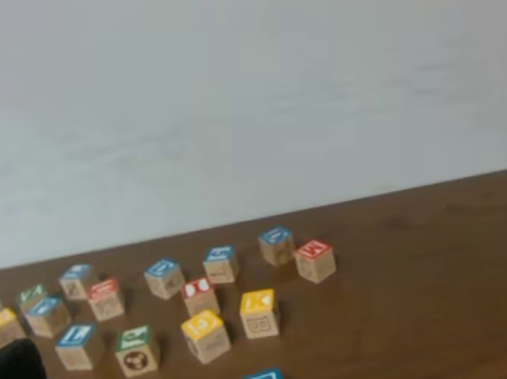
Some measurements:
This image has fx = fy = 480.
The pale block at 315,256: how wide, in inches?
1.7
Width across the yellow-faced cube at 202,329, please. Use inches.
1.3
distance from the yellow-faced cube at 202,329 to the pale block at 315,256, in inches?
5.3
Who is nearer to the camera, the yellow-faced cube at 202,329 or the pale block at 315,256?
yellow-faced cube
